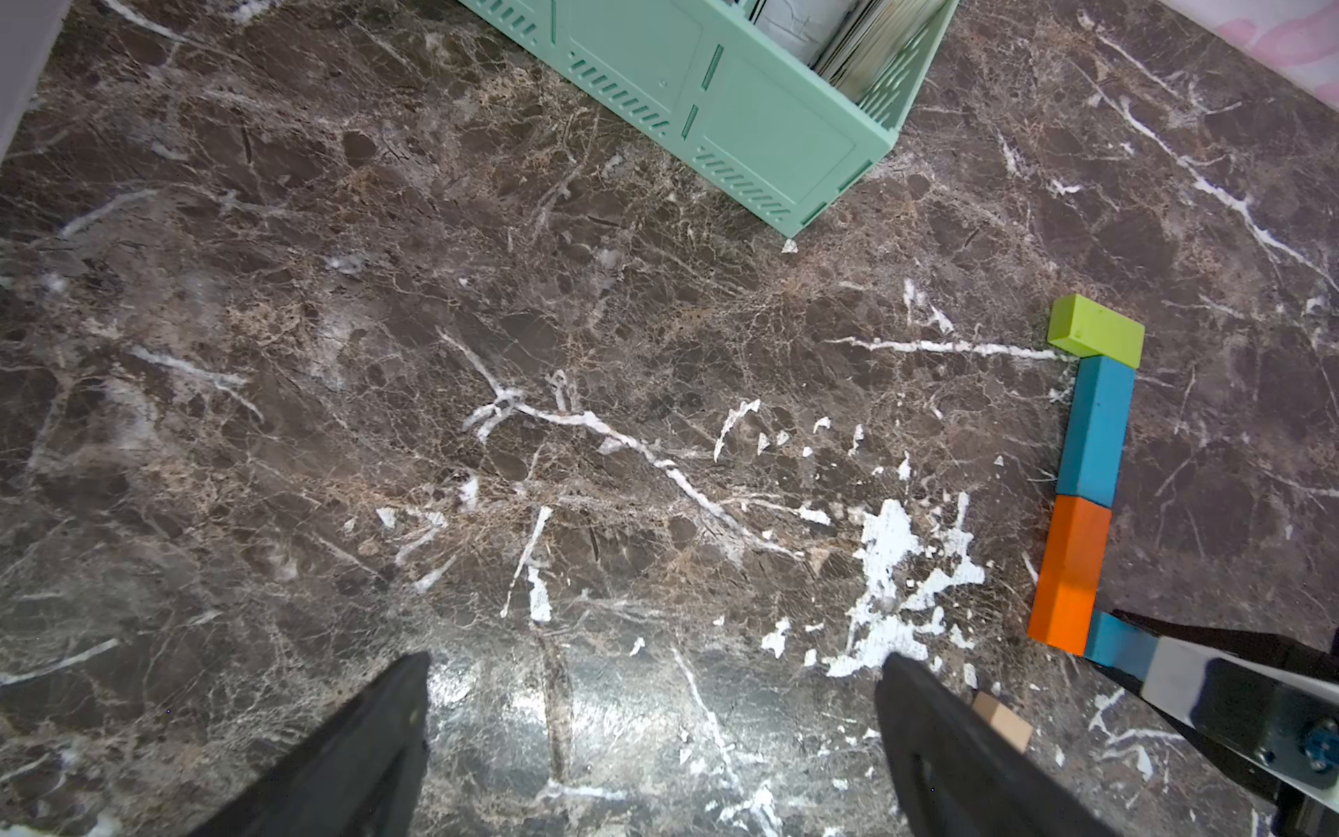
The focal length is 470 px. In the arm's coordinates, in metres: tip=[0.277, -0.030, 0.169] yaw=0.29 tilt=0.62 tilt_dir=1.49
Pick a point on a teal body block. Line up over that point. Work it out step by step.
Teal body block: at (1115, 641)
Where the gripper would land: (579, 552)
Offset right in the picture ~ 0.324 m
Offset up in the picture ~ -0.059 m
Picture right, in the arm's axes = (cos(yaw), sin(yaw)) = (cos(0.29), sin(0.29)) = (0.958, 0.286)
Picture up, in the arm's axes = (-sin(yaw), cos(yaw)) = (-0.286, 0.958)
Move = offset right * picture right + offset up * picture up = 0.324 * (0.958, 0.286) + (-0.059) * (-0.286, 0.958) = (0.327, 0.036) m
Target = tip + move = (0.277, -0.030) + (0.327, 0.036) = (0.604, 0.006) m
Distance to move = sqrt(0.327**2 + 0.036**2) = 0.329 m
Lined up before moving (within 0.02 m)? 0.329 >= 0.02, so no
